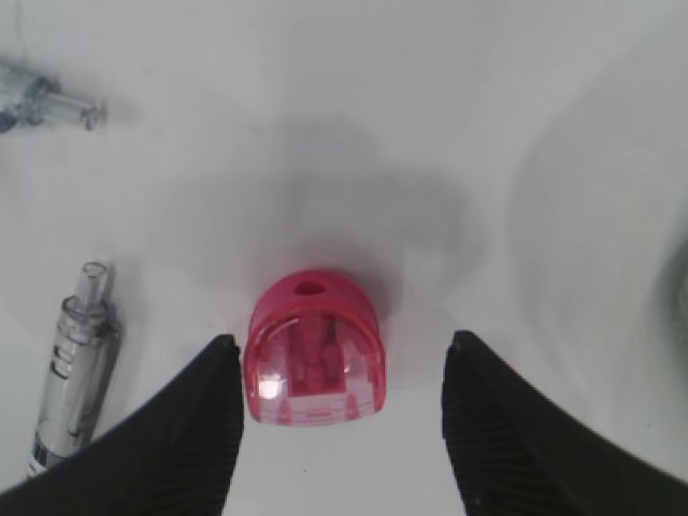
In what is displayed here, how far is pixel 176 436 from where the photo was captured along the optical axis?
0.078 m

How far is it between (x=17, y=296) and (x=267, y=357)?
2.71 inches

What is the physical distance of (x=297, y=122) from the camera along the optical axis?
0.416 feet

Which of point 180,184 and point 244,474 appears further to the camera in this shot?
point 244,474

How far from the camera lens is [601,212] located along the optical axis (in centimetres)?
13.9

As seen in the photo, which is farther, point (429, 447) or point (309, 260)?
point (429, 447)

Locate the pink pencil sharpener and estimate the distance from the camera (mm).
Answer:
(314, 348), 133 mm

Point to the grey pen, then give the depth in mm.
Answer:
(76,364), 138 mm

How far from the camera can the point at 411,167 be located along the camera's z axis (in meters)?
0.132

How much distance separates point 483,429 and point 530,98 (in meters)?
0.078

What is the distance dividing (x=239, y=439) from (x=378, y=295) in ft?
0.174

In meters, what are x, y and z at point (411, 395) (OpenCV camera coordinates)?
(0.019, 0.047, 0.159)

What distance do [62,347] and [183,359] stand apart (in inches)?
1.21

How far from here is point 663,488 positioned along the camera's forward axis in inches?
2.51

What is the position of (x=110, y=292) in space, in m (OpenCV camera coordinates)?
(-0.063, 0.015, 0.141)

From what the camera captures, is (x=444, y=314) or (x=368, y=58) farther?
(x=444, y=314)

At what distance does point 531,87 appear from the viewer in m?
0.126

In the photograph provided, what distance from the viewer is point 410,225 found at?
13.8 cm

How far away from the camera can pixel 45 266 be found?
0.138 m
